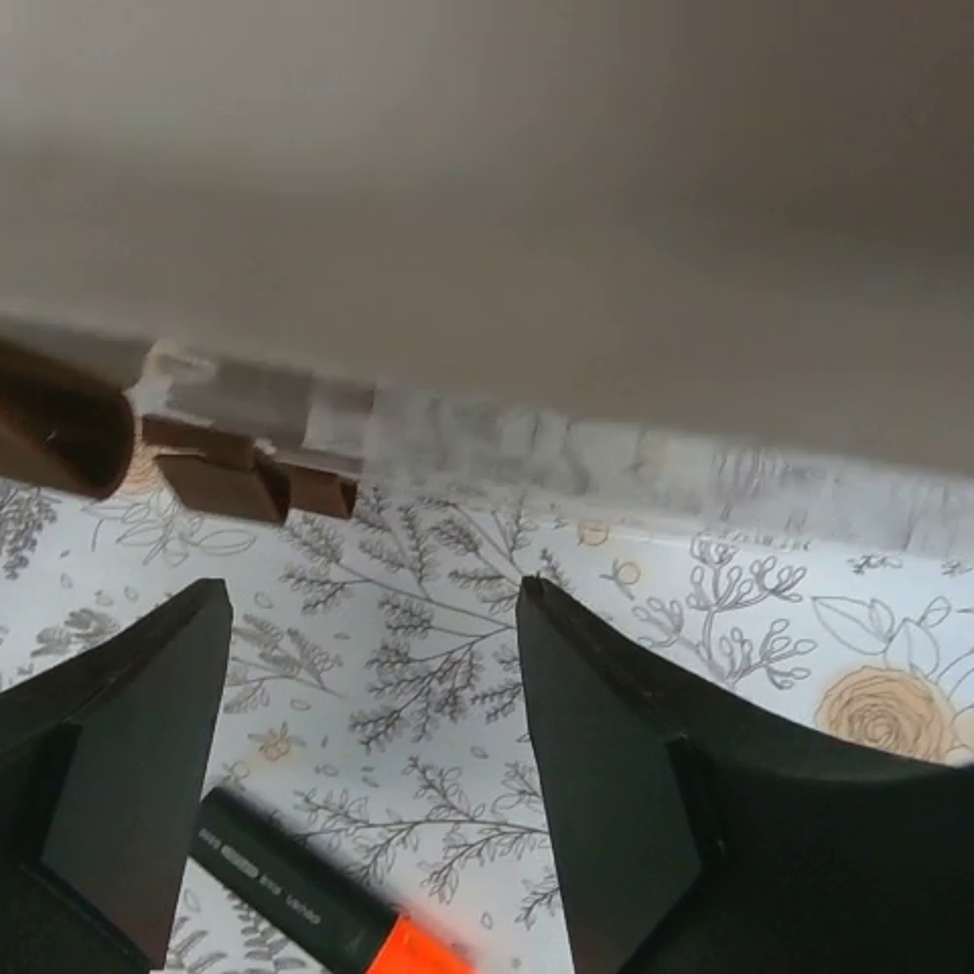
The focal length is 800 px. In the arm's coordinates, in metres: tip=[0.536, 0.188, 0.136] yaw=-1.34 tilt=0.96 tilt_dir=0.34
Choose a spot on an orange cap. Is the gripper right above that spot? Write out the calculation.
Orange cap: pixel (410, 944)
Going straight down, the gripper lands at: (429, 580)
Error right in the picture: about -0.005 m
Error up in the picture: about -0.114 m
Picture right, in the arm's axes = (cos(yaw), sin(yaw)) = (cos(-1.34), sin(-1.34)) = (0.229, -0.973)
Picture up, in the arm's axes = (-sin(yaw), cos(yaw)) = (0.973, 0.229)
Move = error right * picture right + error up * picture up = -0.005 * (0.229, -0.973) + (-0.114) * (0.973, 0.229) = (-0.112, -0.021) m
New position = tip + move = (0.536, 0.188) + (-0.112, -0.021) = (0.424, 0.167) m
Length of the move = sqrt((-0.112)^2 + (-0.021)^2) = 0.114 m
Lined up (within 0.02 m)? 0.114 >= 0.02, so no
